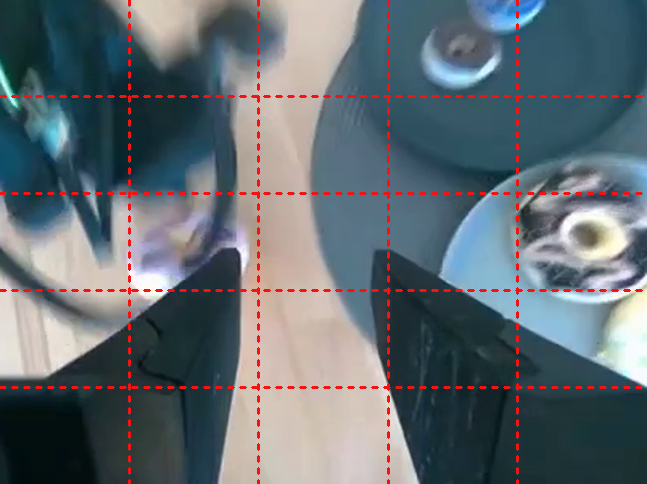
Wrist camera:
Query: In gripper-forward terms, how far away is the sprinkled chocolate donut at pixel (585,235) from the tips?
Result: approx. 19.7 cm
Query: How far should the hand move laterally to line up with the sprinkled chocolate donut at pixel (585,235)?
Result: 19.1 cm right
